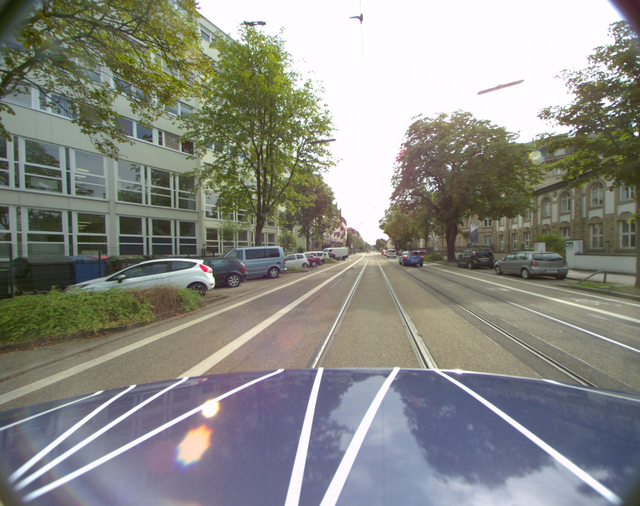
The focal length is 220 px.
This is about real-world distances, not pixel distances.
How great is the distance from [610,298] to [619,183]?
12.9 ft

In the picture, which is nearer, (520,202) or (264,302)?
(264,302)

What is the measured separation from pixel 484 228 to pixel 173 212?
50.0 metres

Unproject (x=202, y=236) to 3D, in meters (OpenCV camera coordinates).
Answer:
(-10.54, -1.72, 19.96)

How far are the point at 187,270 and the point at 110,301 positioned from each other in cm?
317

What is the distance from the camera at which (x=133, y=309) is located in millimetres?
5124

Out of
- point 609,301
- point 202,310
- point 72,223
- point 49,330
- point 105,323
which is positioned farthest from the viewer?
point 72,223

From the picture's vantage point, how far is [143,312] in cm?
522

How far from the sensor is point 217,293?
31.6 ft

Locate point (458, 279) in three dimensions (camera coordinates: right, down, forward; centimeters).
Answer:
(750, 130, 1231)

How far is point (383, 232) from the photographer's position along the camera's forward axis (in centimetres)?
7544

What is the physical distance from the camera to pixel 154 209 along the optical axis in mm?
16446

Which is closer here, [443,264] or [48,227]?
[48,227]

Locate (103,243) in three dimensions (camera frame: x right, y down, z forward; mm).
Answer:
(-16348, -864, 16833)

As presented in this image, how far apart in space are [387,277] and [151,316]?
456 inches

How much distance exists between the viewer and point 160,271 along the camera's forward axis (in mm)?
7213

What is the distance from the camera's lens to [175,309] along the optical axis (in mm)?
5984

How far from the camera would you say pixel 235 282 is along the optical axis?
33.7ft

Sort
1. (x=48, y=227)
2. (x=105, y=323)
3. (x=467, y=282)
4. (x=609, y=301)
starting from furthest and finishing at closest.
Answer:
(x=48, y=227) → (x=467, y=282) → (x=609, y=301) → (x=105, y=323)

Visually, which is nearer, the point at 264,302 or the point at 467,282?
the point at 264,302

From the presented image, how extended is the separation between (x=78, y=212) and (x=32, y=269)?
7.35 meters

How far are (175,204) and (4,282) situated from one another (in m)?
11.1

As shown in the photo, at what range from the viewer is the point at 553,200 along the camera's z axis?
2379 centimetres
